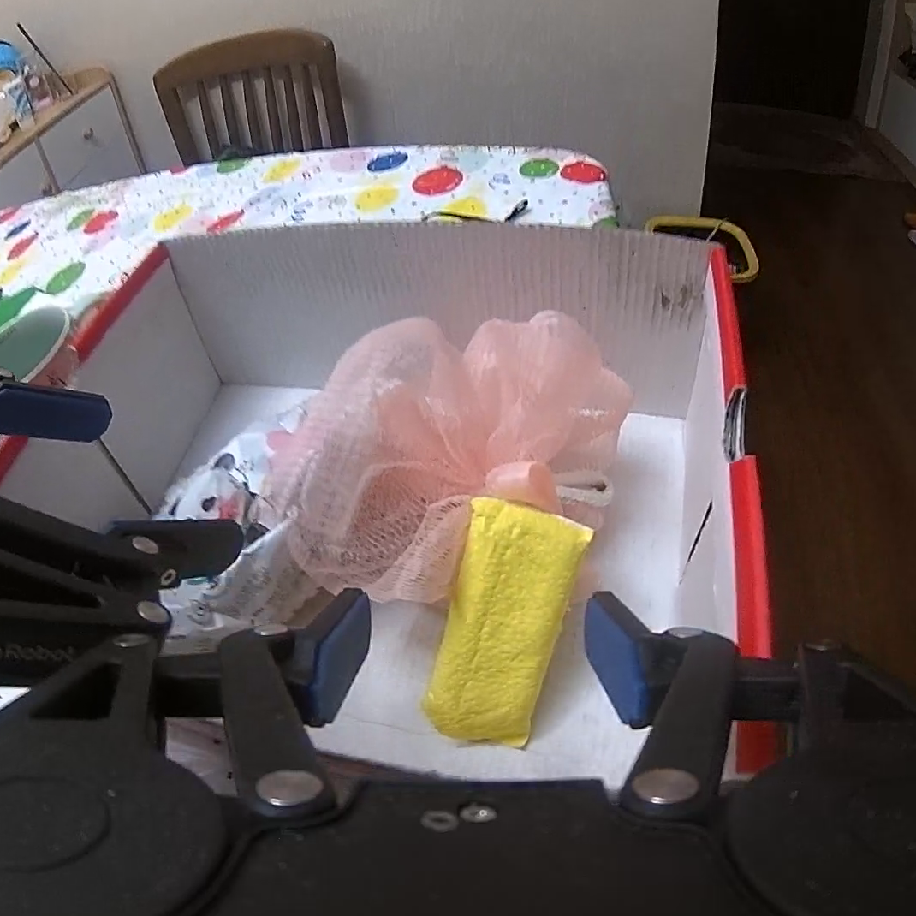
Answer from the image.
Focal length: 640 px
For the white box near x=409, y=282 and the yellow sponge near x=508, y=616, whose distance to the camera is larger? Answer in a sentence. From the camera's viewpoint, the farther of the white box near x=409, y=282 and the yellow sponge near x=508, y=616 is the white box.
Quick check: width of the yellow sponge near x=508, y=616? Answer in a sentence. The estimated width of the yellow sponge near x=508, y=616 is 1.6 inches.
